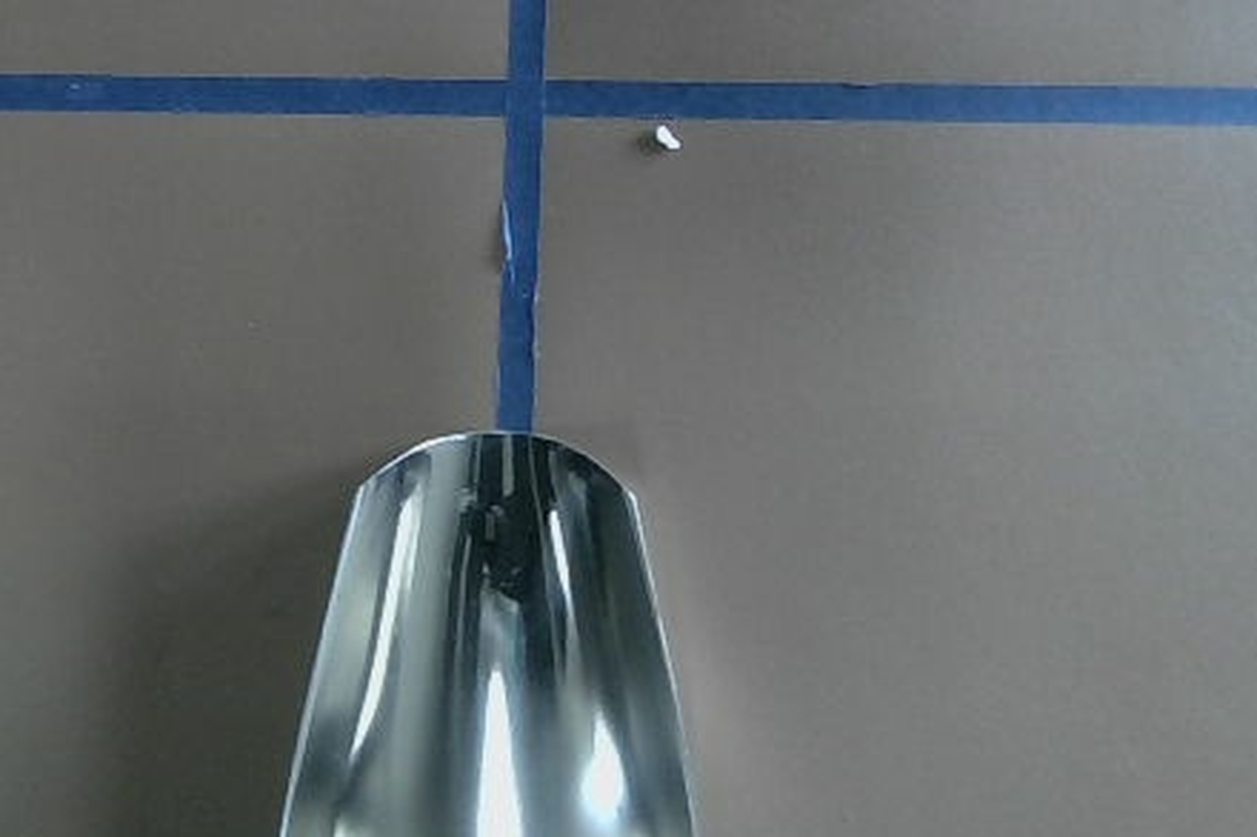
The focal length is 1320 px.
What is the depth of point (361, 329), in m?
0.354
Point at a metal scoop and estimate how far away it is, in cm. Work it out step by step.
Location: (492, 744)
Edge pixels: (312, 685), (672, 685)
Size in the image = 672 - 312 = 360 px
True size ≈ 8.7 cm
Depth = focal length * true size / size in the image = 1320 * 8.7 / 360 = 31.9 cm
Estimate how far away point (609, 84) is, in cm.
35.6
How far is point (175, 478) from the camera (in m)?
0.354
